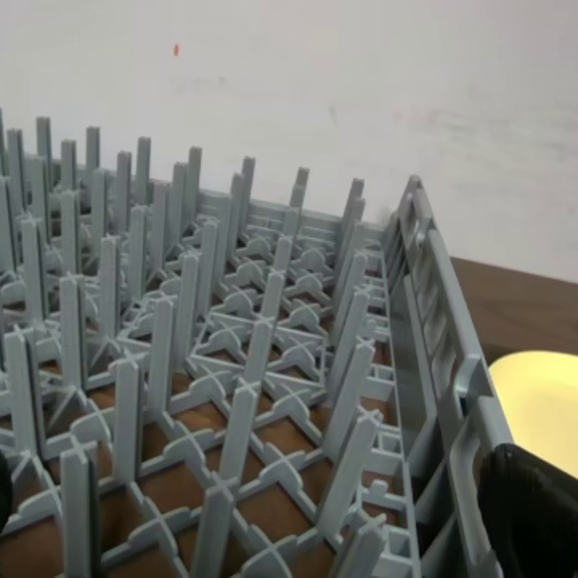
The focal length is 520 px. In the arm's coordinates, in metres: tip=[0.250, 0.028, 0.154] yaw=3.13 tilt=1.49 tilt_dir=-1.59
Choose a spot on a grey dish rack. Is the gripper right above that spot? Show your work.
Grey dish rack: pixel (140, 370)
Spot straight below the gripper: below the picture
Error right in the picture ~ -0.032 m
Error up in the picture ~ 0.114 m
Picture right, in the arm's axes = (cos(yaw), sin(yaw)) = (cos(3.13), sin(3.13)) = (-1.000, 0.012)
Picture up, in the arm's axes = (-sin(yaw), cos(yaw)) = (-0.012, -1.000)
Move = error right * picture right + error up * picture up = -0.032 * (-1.000, 0.012) + 0.114 * (-0.012, -1.000) = (0.031, -0.114) m
Target = tip + move = (0.250, 0.028) + (0.031, -0.114) = (0.281, -0.086) m
Length of the move = sqrt(0.031**2 + (-0.114)**2) = 0.118 m
Lined up (within 0.02 m)? 0.118 >= 0.02, so no
